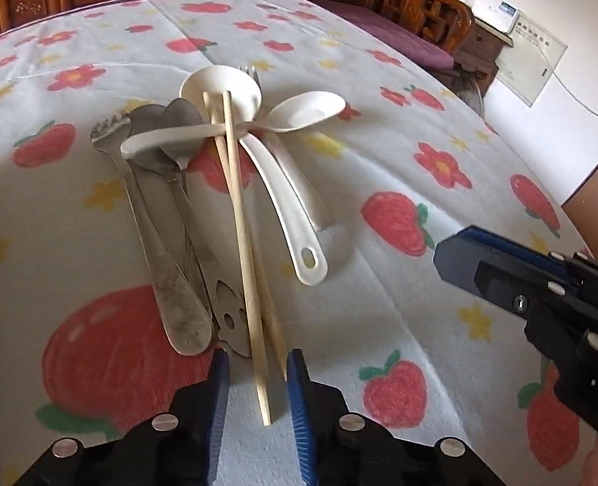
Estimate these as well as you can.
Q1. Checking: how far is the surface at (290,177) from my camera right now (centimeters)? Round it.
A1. The camera is 19 cm from the surface at (290,177).

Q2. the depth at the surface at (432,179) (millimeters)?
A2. It's roughly 242 mm from the lens.

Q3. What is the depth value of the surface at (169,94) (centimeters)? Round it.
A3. It's 23 cm away.

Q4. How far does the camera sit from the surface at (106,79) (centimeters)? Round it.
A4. Somewhere near 23 cm.

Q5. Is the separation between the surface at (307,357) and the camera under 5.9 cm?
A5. No

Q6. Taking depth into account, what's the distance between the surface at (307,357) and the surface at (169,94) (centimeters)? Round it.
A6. Close to 22 cm.

